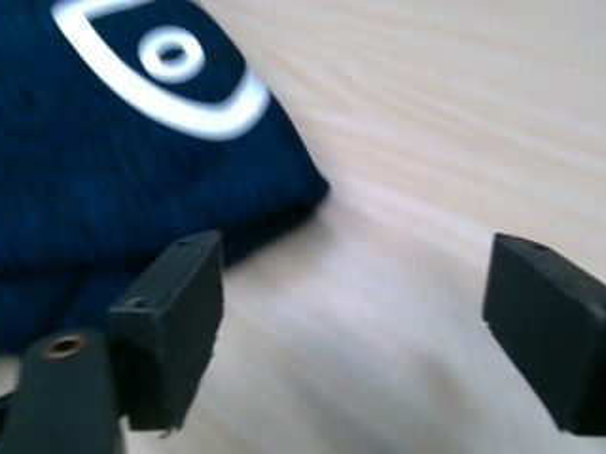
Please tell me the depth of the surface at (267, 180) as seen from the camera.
Roughly 13.5 cm
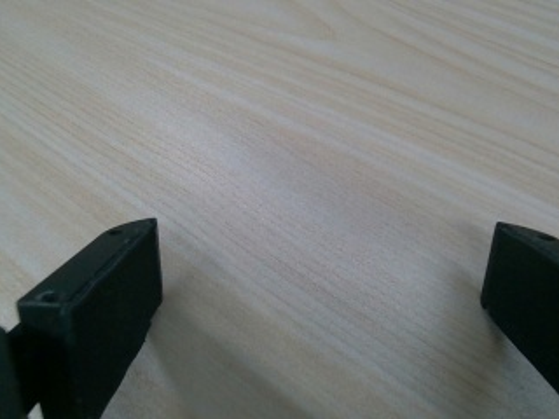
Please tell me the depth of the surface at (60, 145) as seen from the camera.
Roughly 12.7 cm
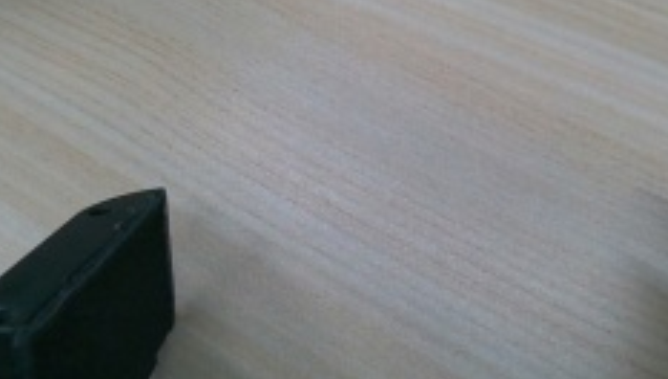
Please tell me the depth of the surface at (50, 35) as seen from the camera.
Roughly 13.4 cm
